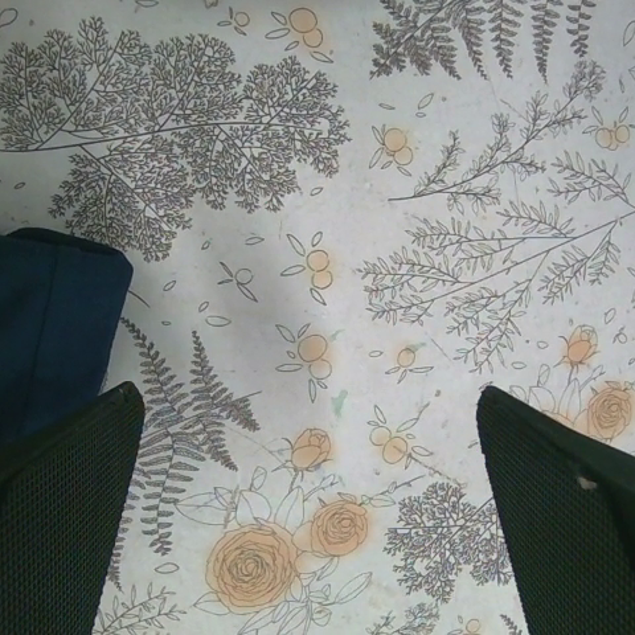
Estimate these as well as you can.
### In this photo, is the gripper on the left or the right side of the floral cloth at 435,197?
left

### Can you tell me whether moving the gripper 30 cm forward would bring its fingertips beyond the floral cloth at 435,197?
Yes

